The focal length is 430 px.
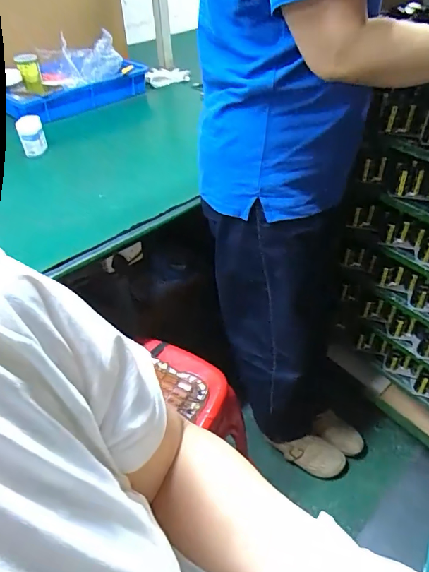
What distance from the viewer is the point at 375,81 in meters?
0.606

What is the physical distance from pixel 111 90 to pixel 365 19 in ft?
3.437

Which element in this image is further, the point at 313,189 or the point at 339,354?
the point at 339,354

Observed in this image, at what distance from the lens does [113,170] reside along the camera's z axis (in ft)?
3.952

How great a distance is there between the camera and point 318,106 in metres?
0.718

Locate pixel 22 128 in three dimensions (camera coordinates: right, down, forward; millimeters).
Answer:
(-477, -392, 1079)

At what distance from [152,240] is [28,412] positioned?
117.9cm

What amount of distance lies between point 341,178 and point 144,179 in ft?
1.945

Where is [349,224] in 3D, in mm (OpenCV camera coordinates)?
(327, -150, 1051)

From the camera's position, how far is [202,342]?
138.8 cm

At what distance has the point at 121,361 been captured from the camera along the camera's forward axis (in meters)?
0.271

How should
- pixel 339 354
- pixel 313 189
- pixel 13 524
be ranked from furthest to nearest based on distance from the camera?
1. pixel 339 354
2. pixel 313 189
3. pixel 13 524

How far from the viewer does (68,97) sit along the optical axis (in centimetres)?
134.4

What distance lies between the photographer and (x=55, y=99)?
1.319m

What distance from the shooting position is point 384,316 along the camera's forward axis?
111.1 centimetres

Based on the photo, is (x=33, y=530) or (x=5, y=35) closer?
(x=33, y=530)

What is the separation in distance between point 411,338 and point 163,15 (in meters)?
1.486

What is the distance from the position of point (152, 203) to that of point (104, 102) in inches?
21.00

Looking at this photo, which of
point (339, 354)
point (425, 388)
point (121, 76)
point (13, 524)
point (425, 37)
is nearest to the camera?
point (13, 524)

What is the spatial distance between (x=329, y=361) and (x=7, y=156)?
106.0cm

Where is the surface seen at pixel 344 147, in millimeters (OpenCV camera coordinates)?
(236, -251, 786)

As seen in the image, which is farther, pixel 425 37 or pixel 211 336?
pixel 211 336

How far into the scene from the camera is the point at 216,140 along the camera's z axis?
77.2 cm
